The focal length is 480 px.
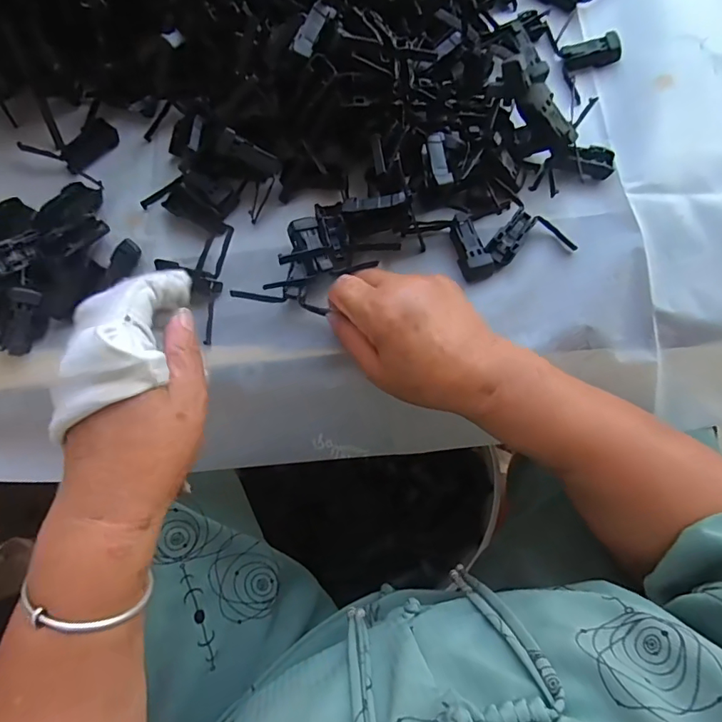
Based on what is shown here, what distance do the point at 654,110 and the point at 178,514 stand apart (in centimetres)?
46.8

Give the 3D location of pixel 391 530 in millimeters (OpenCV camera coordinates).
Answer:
(30, 168, 472)

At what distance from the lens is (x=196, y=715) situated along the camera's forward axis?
1.069ft

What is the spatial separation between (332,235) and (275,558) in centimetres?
26.6

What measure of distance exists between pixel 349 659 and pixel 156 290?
225mm

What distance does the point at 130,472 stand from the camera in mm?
226

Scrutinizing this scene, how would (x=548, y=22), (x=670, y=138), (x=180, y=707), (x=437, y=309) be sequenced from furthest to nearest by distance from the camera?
1. (x=548, y=22)
2. (x=670, y=138)
3. (x=180, y=707)
4. (x=437, y=309)

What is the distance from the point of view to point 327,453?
0.347 meters

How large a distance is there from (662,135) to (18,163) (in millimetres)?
505

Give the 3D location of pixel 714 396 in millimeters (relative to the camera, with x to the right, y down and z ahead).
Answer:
(253, 25, 339)

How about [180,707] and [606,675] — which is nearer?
[606,675]

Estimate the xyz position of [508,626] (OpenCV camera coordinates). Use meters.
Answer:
(0.076, 0.136, 0.244)

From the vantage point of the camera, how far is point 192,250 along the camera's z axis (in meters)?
0.358

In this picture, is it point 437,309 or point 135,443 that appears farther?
point 437,309

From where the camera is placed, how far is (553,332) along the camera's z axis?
0.329 metres

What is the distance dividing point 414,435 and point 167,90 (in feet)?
1.065

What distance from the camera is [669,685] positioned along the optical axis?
19.8cm

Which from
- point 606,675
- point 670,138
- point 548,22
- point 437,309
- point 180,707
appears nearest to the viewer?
point 606,675

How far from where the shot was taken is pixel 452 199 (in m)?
0.361

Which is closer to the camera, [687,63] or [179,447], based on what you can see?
[179,447]

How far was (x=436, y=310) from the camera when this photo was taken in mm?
275

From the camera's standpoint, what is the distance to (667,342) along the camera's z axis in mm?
329

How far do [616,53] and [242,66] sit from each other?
0.982 ft
